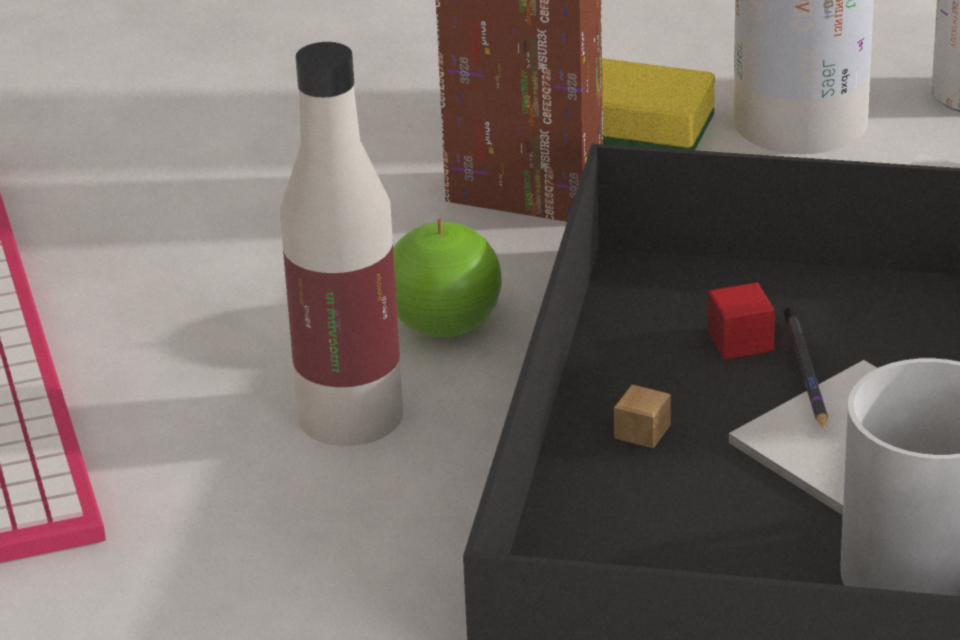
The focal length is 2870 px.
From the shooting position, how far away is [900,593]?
1.360 meters

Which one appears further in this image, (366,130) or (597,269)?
(366,130)

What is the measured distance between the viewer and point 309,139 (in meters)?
1.512

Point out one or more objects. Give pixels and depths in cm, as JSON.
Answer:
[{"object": "bottle", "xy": [339, 264], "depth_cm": 153.5}, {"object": "cube", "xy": [642, 416], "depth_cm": 157.4}]

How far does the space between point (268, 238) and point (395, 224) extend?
8.0 cm

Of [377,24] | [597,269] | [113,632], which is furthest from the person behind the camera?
[377,24]

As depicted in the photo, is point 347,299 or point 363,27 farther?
point 363,27

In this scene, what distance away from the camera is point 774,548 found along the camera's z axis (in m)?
1.507

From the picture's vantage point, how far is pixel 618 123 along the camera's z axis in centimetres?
185.3

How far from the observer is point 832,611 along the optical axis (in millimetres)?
1372

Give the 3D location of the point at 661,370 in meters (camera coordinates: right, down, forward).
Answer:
(0.104, 0.029, 1.647)

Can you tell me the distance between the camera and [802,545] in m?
1.508

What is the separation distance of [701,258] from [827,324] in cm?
10.2

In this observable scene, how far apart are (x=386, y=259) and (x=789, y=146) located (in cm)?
39.4

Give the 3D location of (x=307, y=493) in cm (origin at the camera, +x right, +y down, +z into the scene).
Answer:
(-9.4, 9.5, 156.6)

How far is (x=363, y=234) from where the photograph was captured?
1529mm

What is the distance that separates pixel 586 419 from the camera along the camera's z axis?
5.280ft

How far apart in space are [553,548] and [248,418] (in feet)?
0.702
